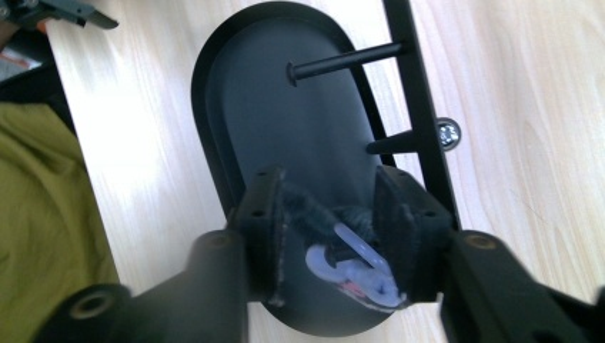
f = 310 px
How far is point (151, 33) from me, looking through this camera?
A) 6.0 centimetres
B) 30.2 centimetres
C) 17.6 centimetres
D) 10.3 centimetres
B
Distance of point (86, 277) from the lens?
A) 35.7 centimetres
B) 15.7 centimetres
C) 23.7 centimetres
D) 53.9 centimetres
A
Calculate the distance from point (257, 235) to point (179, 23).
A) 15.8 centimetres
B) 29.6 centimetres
B
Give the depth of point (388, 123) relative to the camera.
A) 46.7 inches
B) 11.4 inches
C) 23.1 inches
B
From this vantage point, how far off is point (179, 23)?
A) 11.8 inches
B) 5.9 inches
A
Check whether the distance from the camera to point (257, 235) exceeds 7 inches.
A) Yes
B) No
B
